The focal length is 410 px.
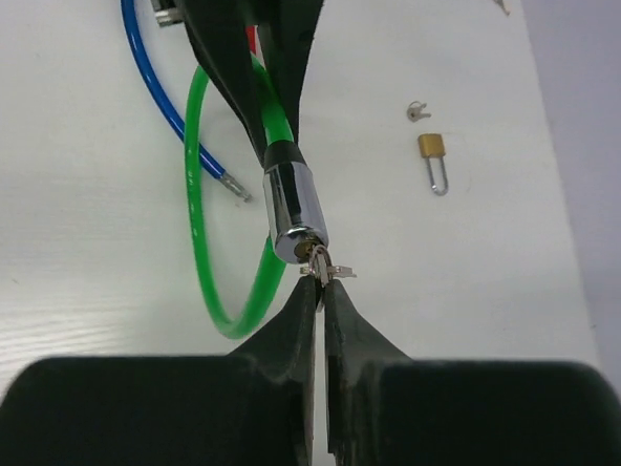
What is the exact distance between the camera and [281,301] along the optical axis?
380mm

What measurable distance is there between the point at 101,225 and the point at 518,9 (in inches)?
25.89

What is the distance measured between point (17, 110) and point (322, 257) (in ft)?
1.054

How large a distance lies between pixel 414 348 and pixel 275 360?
375 millimetres

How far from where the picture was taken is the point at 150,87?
0.371 m

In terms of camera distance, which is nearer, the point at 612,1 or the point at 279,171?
the point at 279,171

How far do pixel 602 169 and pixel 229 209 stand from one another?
472mm

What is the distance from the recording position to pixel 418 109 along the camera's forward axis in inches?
19.35

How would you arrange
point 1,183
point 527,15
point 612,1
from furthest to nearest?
point 527,15, point 612,1, point 1,183

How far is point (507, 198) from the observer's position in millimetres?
519

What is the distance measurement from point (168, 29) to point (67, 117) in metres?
0.129

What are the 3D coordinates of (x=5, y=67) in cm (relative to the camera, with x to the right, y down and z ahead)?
(-24.8, -13.5, 34.0)

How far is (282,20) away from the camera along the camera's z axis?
0.169 metres

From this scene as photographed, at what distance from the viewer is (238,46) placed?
6.90 inches

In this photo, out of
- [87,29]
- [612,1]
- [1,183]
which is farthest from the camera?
[612,1]

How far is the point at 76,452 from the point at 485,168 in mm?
551

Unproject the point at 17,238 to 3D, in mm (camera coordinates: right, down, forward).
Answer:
(-223, 4, 315)

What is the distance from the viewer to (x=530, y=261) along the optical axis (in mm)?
510

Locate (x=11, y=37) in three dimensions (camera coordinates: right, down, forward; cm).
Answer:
(-24.8, -16.2, 34.7)

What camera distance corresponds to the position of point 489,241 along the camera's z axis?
491mm

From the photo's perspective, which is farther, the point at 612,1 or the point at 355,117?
the point at 612,1

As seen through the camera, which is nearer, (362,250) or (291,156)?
(291,156)

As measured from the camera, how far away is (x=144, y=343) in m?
0.330
